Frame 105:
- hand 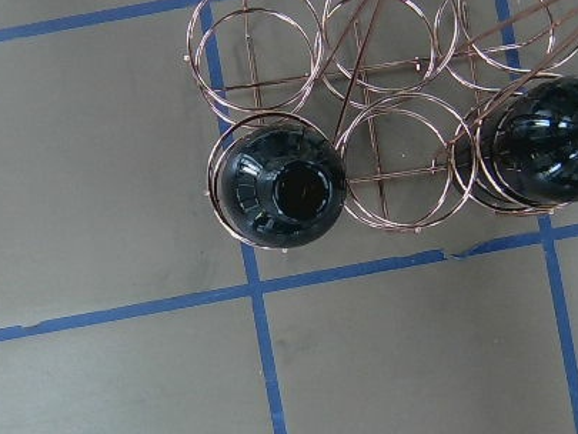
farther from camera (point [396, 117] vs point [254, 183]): Point [396, 117]
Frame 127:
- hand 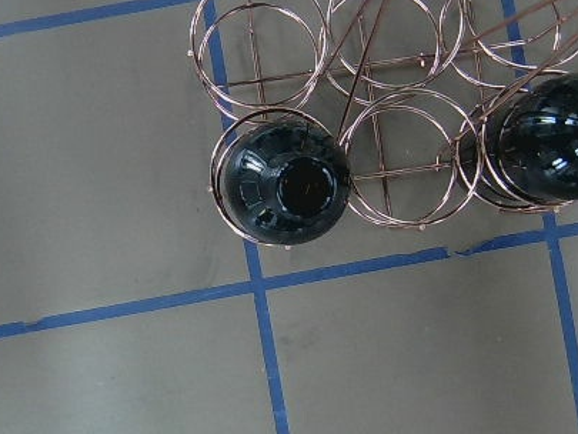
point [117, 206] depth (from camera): 20.7 in
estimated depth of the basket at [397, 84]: 21.3 in
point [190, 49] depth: 20.9 in
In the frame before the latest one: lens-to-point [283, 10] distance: 21.3 in
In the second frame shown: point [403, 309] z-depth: 20.9 in
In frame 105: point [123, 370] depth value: 20.6 in
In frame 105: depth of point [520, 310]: 21.2 in
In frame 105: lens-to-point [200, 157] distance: 21.0 in
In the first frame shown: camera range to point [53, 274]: 20.6 in
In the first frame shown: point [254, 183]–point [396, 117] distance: 8.7 in
